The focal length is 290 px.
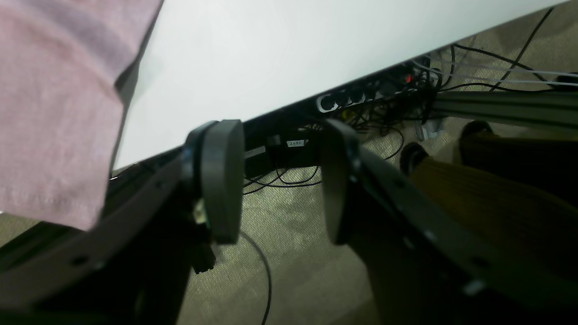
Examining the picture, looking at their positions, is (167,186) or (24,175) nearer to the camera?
(167,186)

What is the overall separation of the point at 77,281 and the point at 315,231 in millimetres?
943

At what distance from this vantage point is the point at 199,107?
0.152 m

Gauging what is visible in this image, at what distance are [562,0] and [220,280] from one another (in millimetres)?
1016

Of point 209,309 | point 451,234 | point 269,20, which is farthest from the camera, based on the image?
point 209,309

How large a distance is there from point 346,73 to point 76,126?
142 millimetres

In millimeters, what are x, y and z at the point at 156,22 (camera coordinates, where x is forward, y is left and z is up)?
(142, 64, 68)

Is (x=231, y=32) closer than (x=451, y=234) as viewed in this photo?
No

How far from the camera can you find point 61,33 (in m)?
0.140

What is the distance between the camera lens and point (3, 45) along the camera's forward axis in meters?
0.141

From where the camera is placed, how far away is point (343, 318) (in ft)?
3.427

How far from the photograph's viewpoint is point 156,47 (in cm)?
14.4

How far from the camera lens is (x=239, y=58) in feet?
0.485

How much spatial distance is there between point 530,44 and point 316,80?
105.9 cm

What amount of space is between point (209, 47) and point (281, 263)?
91.8 cm

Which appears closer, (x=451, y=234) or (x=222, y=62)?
(x=451, y=234)

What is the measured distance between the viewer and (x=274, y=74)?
15.1 cm

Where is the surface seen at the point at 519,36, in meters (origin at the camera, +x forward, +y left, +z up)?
(0.847, -0.696, 0.381)

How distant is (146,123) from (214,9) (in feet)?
0.219

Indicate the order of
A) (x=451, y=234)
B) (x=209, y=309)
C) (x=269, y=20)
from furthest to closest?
(x=209, y=309), (x=269, y=20), (x=451, y=234)

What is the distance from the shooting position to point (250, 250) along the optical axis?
3.129 feet

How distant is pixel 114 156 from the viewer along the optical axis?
15.5 cm

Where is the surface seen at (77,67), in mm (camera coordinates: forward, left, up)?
(144, 103, 47)
